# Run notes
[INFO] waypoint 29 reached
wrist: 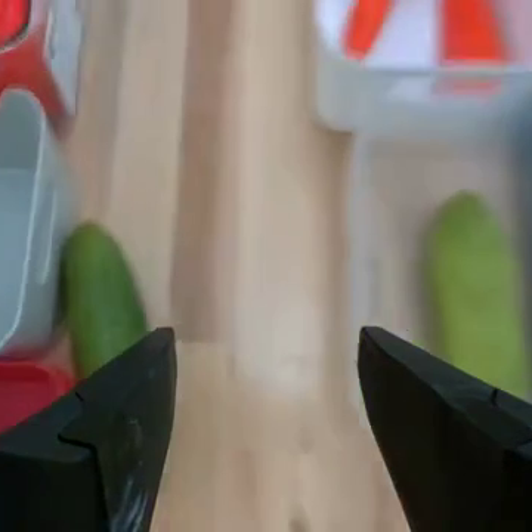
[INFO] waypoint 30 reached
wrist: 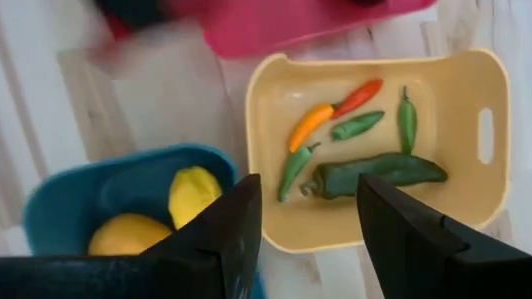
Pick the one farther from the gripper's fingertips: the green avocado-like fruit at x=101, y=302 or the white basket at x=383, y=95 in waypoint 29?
The white basket.
